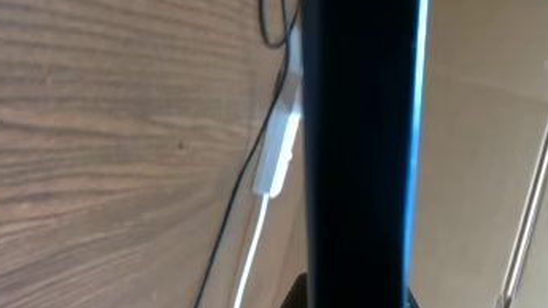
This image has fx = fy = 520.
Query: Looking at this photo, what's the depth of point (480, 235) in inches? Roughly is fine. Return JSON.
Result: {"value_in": 38}
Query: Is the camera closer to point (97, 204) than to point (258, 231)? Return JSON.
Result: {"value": true}
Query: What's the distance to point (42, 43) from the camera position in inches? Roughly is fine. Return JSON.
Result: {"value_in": 9}
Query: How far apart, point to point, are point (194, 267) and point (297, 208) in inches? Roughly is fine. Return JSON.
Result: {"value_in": 21}
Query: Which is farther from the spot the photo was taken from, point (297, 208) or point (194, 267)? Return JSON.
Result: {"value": "point (297, 208)"}
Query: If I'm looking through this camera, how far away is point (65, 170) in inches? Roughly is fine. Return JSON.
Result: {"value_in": 10}
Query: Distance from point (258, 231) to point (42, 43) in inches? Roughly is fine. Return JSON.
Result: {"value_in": 19}
